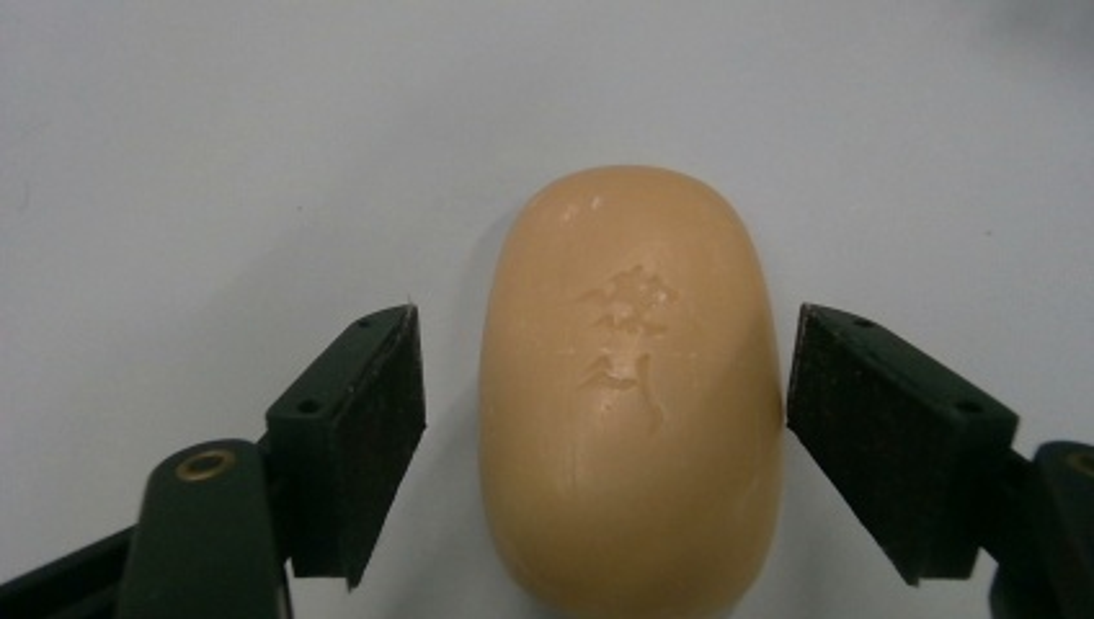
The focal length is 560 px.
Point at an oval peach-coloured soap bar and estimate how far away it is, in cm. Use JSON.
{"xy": [633, 401], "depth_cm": 10.0}
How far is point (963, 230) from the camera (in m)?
0.134
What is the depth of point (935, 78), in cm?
15.1
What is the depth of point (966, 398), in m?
0.066
